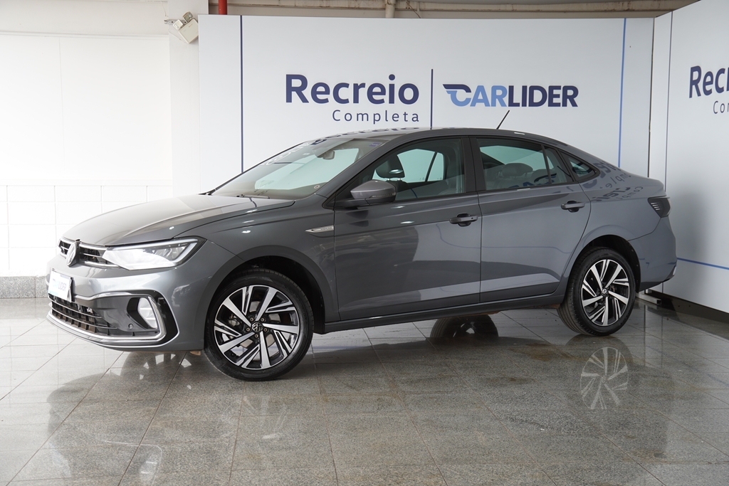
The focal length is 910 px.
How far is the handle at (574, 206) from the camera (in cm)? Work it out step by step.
Edge pixels: (561, 204), (582, 207)
Actual size ≈ 14.0 cm
Size in the image = sqrt((582 - 561)^2 + (207 - 204)^2) = 21 px
Depth = focal length * actual size / size in the image = 910 * 14.0 / 21 = 606.7 cm
